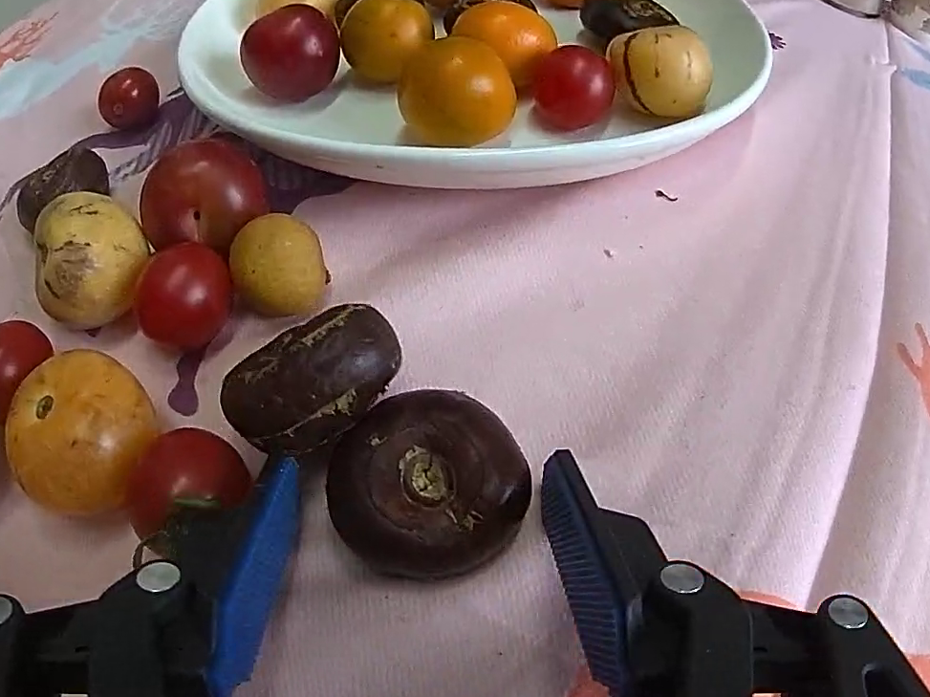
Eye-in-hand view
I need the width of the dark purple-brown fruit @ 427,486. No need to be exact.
around 4 centimeters
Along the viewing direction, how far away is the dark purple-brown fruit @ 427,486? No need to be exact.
around 11 centimeters
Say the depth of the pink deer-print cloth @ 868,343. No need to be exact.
around 14 centimeters
